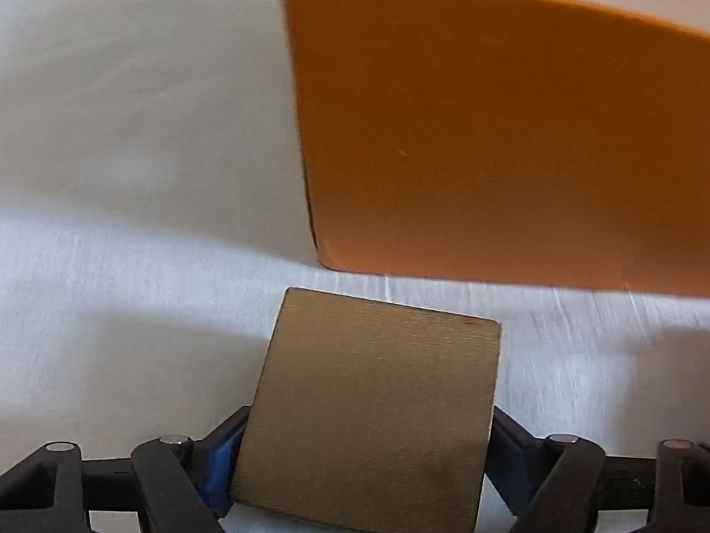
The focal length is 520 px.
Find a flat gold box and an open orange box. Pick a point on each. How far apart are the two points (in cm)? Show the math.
Flat gold box: at (372, 419), depth ≈ 11.6 cm
Open orange box: at (574, 161), depth ≈ 12.7 cm
Offset in the image plane ≈ 8.3 cm
Depth offset = 12.7 - 11.6 = 1.1 cm
Total distance = √(offset in the image plane² + depth offset²) = √(8.3² + 1.1²) = 8.4 cm
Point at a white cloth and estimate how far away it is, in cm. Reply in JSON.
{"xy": [15, 139], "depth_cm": 21.9}
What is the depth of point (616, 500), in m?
0.088
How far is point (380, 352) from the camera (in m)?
0.123
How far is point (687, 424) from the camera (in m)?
0.157
